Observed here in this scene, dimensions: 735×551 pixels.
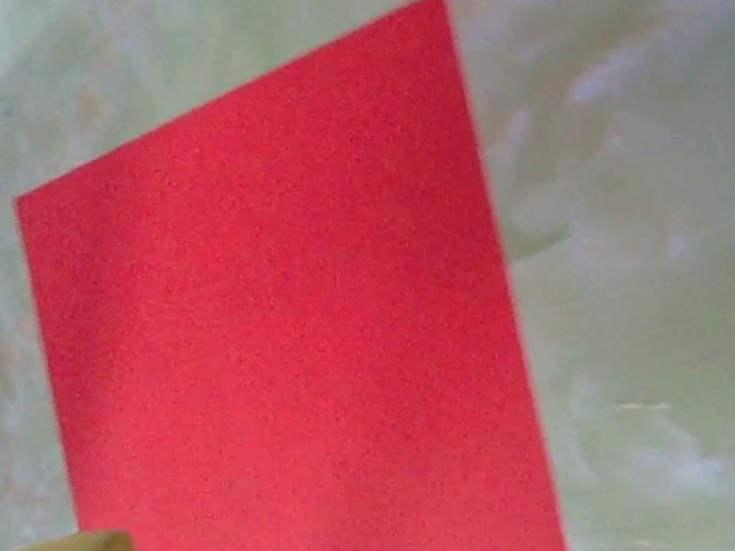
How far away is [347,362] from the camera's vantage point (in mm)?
197

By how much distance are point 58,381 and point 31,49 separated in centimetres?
11.9

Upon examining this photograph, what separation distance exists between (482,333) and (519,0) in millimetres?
73

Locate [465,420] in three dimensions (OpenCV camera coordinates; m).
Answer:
(0.023, 0.034, 0.176)

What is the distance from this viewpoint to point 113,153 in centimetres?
25.0

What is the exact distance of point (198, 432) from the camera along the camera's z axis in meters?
0.237

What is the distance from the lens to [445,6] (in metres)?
0.168

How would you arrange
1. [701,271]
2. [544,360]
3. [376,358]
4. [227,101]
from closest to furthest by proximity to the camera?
[701,271]
[544,360]
[376,358]
[227,101]

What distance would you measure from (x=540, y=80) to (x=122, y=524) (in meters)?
0.208

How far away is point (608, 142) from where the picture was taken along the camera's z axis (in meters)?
0.148

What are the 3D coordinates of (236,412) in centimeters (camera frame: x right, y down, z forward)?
(-3.8, 4.0, 22.5)

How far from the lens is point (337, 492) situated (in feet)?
0.668

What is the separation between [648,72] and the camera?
142mm

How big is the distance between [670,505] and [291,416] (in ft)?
0.342

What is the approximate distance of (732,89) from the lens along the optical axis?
0.435 feet

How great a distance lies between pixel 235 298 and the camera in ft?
0.725

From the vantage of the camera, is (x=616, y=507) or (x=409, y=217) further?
(x=409, y=217)

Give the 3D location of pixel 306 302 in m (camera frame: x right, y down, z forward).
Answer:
(-0.016, 0.007, 0.204)

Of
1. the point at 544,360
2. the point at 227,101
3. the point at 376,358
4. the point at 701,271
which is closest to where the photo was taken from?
the point at 701,271

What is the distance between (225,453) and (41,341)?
10.2 centimetres

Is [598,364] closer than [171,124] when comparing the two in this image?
Yes

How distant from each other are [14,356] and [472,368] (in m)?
0.206

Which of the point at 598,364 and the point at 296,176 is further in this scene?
the point at 296,176
